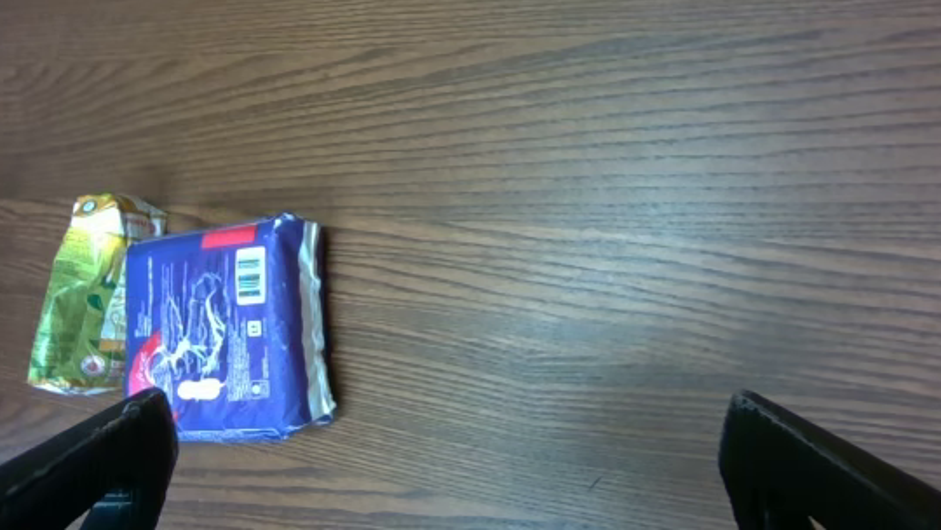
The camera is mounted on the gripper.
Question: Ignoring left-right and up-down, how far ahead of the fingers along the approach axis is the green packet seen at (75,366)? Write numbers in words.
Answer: Twenty-three centimetres

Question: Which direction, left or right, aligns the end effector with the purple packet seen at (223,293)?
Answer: Left

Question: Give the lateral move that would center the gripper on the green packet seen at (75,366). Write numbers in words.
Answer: Left by twenty-five centimetres

